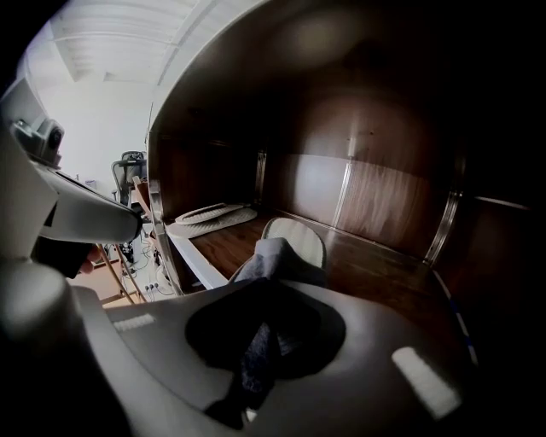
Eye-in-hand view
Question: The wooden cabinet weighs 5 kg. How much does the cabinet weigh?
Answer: The cabinet weighs 5 kg.

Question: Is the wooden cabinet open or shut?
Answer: Open

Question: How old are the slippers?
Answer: Can't tell from the photo

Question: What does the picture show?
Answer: A wrist or gripper camera view into a dark wooden cabinet with pale slippers inside, a grey cloth-like item near the gripper, and a bright room to the left.

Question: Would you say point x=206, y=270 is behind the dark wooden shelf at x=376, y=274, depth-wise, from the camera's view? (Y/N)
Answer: N

